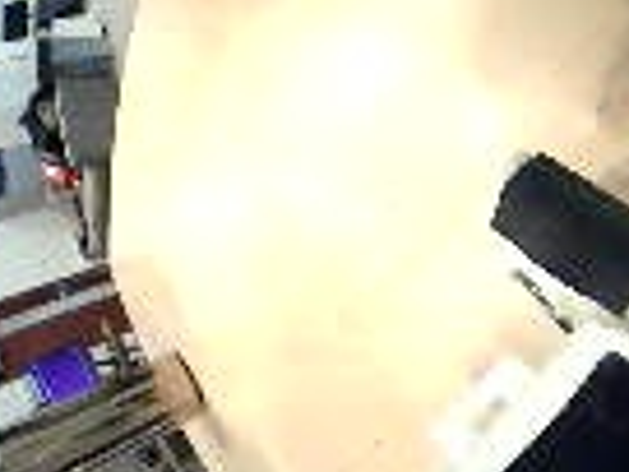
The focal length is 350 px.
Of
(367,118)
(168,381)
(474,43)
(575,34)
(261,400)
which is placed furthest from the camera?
(168,381)

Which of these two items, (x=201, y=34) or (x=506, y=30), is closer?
(x=506, y=30)

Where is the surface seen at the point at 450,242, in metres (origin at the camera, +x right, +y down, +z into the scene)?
(0.048, 0.002, 0.118)

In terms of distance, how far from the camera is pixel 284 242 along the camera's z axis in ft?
0.65

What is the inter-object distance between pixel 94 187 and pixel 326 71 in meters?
3.04

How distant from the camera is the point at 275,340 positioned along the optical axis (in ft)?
0.77

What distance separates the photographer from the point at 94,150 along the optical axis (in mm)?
2314

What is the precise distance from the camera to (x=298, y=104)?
0.527ft

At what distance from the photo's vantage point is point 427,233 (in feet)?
0.41

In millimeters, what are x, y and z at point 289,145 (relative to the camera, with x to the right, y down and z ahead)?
(-13, -45, 173)

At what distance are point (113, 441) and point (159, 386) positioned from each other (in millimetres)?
95

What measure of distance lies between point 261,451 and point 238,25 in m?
0.38

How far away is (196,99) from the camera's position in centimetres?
24.1

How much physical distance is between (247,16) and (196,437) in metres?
0.68

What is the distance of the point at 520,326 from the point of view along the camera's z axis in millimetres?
103

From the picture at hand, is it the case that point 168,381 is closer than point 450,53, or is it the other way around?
point 450,53

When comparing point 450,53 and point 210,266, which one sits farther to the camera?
point 210,266

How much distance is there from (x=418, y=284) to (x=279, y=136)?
0.10m

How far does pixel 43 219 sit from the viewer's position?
3.59m

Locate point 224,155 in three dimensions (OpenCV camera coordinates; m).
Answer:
(-0.059, -0.053, 0.226)

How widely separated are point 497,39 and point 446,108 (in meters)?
0.03

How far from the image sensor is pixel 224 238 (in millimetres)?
255

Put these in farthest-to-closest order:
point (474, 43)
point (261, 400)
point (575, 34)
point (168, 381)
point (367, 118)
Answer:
point (168, 381) → point (261, 400) → point (367, 118) → point (474, 43) → point (575, 34)
